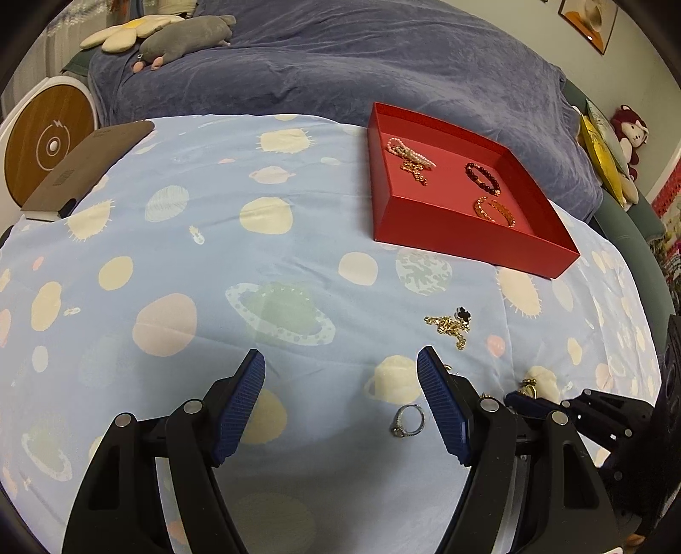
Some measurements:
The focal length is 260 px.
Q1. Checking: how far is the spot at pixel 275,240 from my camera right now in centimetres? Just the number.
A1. 19.5

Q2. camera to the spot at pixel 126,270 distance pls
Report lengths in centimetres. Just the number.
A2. 15.3

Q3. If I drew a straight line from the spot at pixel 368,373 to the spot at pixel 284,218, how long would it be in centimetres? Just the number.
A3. 13.7

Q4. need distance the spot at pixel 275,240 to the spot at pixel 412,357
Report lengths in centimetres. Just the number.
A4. 13.1

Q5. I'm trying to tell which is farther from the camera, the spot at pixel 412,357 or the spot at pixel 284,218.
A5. spot at pixel 284,218

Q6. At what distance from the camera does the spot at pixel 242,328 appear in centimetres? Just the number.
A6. 15.3

